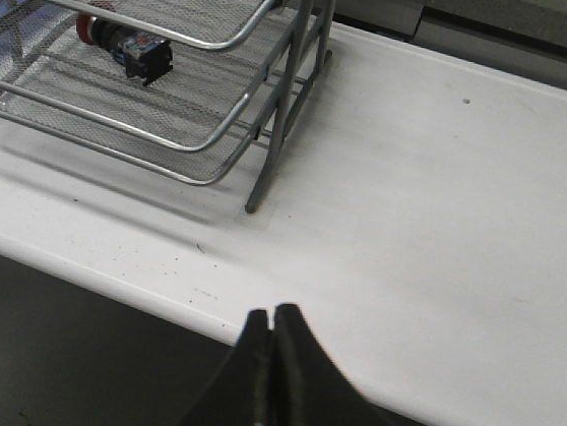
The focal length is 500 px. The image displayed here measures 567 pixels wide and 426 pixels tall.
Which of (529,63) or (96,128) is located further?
(529,63)

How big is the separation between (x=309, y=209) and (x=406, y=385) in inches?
6.78

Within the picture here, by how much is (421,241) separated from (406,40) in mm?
337

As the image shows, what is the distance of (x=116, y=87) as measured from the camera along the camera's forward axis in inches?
20.62

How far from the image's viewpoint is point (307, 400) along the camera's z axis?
7.5 cm

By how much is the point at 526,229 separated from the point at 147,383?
851mm

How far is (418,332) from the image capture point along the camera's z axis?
39.8cm

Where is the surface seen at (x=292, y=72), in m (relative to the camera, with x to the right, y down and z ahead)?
(0.007, -0.117, 0.418)

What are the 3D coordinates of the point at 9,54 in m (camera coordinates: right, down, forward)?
(-0.271, -0.157, 0.490)

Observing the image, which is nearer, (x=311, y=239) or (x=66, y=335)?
(x=311, y=239)

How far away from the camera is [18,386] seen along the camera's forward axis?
3.385ft

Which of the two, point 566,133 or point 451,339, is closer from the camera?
point 451,339

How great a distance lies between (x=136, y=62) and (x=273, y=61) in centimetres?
10.4

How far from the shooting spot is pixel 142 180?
45.7 cm

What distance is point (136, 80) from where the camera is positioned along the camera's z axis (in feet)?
1.281

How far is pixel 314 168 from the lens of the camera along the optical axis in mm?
501

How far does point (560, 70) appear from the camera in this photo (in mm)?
638

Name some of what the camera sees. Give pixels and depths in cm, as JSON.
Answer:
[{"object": "rack", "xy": [265, 172], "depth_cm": 47.0}]
